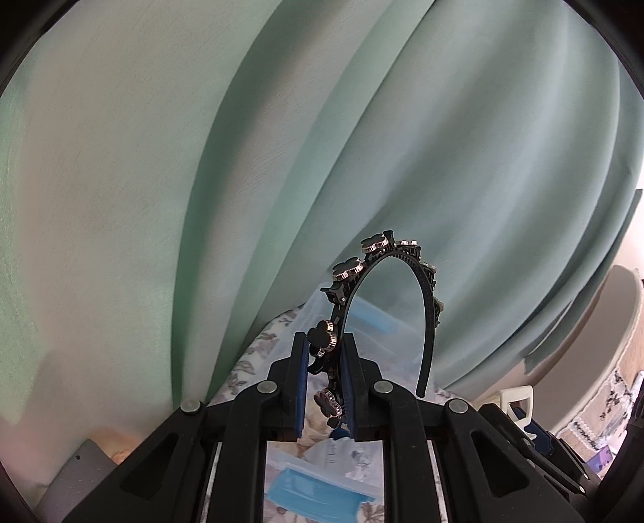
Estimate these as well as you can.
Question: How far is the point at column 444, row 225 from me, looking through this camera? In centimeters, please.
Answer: Around 33.4 cm.

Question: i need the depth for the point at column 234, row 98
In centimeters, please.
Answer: 12.6 cm or so.

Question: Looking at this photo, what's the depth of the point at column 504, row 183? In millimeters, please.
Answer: Roughly 275 mm from the viewpoint.

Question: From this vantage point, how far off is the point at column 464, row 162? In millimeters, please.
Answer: It's about 284 mm away.

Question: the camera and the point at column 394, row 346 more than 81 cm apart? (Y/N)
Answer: N.

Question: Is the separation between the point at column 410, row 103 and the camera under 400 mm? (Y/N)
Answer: Y.

